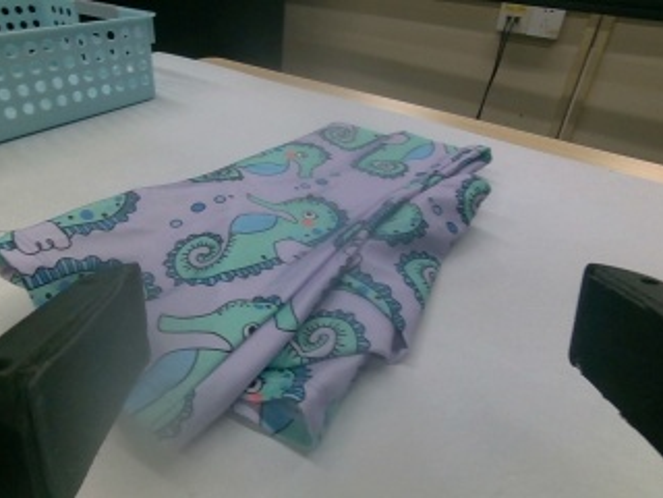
The distance between the camera and the spot at 382,409 comes out to 18.8 centimeters.
The range from the camera to the spot at 450,59 is 143.2 centimeters.
From the lens, the spot at 429,272 is about 25.1 centimeters away.
Going straight from the spot at 396,237 to the spot at 278,158 covers 13.4 centimeters.
